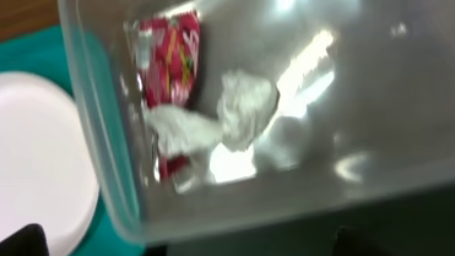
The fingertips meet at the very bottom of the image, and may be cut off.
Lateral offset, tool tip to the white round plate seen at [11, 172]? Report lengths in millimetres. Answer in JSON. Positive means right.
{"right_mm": -170}
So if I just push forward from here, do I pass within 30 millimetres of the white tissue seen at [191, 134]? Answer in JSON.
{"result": false}
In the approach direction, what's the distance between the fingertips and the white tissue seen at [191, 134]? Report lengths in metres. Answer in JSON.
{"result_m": 0.184}
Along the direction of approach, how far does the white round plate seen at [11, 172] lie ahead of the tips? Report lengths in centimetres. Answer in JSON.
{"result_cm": 24.6}
